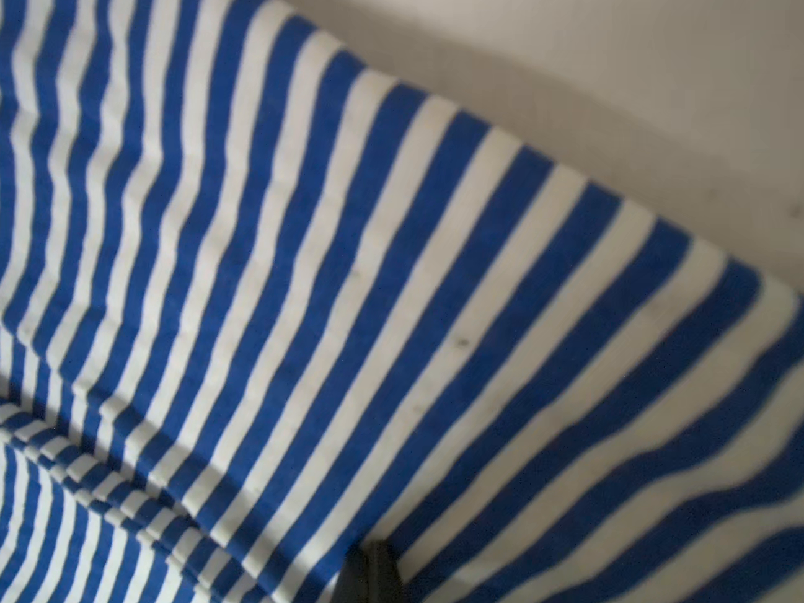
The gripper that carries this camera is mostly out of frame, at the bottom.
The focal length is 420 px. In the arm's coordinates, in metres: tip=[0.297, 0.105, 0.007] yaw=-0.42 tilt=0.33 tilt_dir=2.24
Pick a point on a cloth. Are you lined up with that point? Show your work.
Cloth: at (189, 315)
Going straight down, the gripper lands at: (363, 568)
Offset right in the image ≈ -0.041 m
Offset up in the image ≈ 0.053 m
Image right, in the arm's axes = (cos(yaw), sin(yaw)) = (cos(-0.42), sin(-0.42)) = (0.913, -0.408)
Image up, in the arm's axes = (-sin(yaw), cos(yaw)) = (0.408, 0.913)
Move = offset right × image right + offset up × image up = -0.041 × (0.913, -0.408) + 0.053 × (0.408, 0.913) = (-0.016, 0.065) m
Goal = tip + move = (0.297, 0.105) + (-0.016, 0.065) = (0.281, 0.170) m
Length of the move = √((-0.016)² + 0.065²) = 0.067 m
Lined up (within 0.02 m)? 0.067 ≥ 0.02, so no
